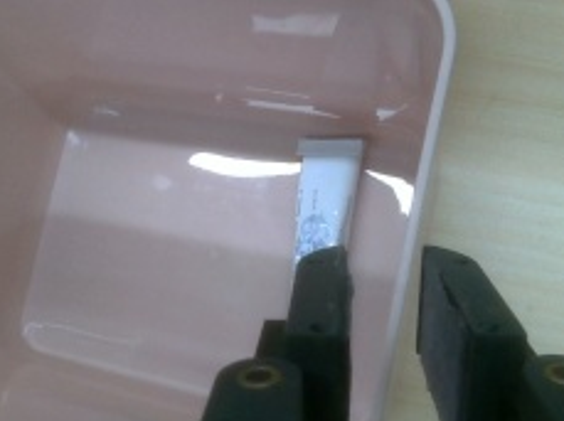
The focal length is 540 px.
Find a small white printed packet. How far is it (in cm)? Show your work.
Location: (323, 205)
Edges: (296, 200), (353, 203)
Size in pixels = √((353 − 296)² + (203 − 200)²) = 57 px
Real size ≈ 2.7 cm
Distance = focal length × real size / size in pixels = 540 × 2.7 / 57 = 25.6 cm
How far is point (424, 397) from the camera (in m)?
0.247
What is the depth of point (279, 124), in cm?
26.5
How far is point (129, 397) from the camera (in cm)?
26.2
